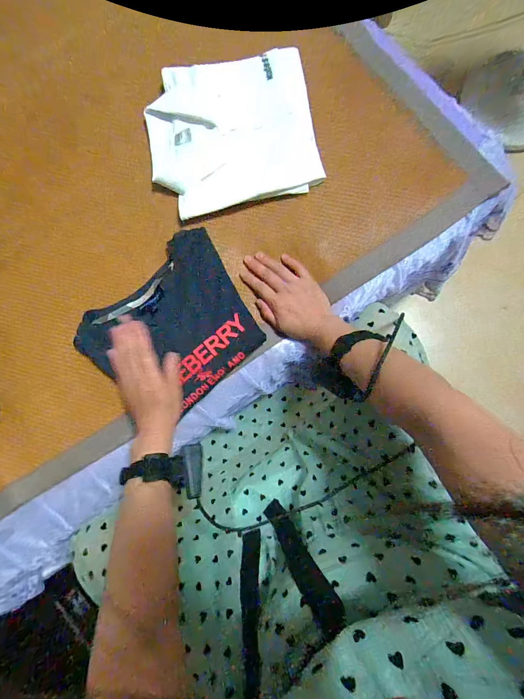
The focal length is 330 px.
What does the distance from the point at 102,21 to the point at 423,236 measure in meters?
0.702

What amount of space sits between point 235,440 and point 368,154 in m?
0.557

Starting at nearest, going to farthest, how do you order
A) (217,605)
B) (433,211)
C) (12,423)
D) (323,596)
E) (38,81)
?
(323,596)
(217,605)
(433,211)
(12,423)
(38,81)

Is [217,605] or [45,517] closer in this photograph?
[217,605]

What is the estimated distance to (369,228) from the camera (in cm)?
50.2

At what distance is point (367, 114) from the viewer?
19.46 inches

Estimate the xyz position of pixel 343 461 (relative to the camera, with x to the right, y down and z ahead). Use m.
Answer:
(0.126, 0.175, 0.510)

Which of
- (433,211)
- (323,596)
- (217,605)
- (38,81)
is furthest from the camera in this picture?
(38,81)

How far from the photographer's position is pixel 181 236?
0.511 meters

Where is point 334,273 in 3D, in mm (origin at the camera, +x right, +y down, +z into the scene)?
(114, -120, 519)

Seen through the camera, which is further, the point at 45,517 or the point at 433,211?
the point at 45,517

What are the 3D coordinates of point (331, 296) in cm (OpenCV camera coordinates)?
(11.0, -8.5, 52.4)

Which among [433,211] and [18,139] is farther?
[18,139]

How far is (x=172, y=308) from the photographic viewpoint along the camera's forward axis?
1.663 ft

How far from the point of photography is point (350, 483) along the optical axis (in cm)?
49.1

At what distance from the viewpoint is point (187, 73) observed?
0.529 m

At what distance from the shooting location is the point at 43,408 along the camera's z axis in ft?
1.760

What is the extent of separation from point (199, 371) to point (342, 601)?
0.331 m

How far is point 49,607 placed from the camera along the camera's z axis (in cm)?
67.4

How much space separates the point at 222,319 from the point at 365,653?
1.308 ft

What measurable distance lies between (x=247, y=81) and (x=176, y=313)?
0.388 meters

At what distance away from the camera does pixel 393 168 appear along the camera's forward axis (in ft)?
1.608

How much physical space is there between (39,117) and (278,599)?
0.896 metres
